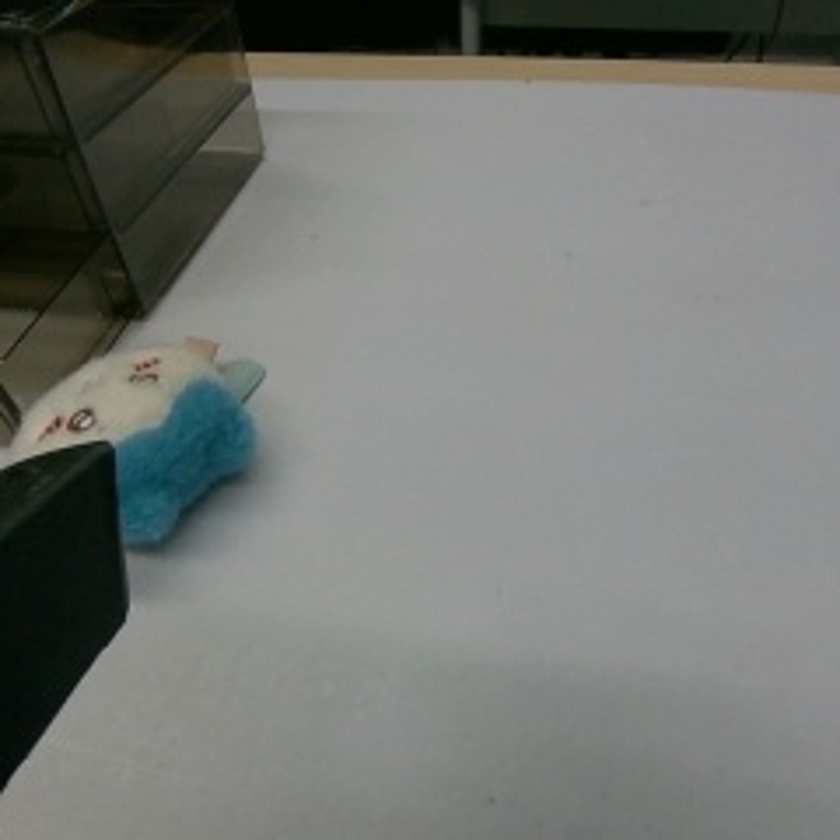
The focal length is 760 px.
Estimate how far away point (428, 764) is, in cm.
16.4
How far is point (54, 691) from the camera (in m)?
0.07
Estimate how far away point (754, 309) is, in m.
0.26
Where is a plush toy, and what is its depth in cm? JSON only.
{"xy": [155, 397], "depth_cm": 20.2}
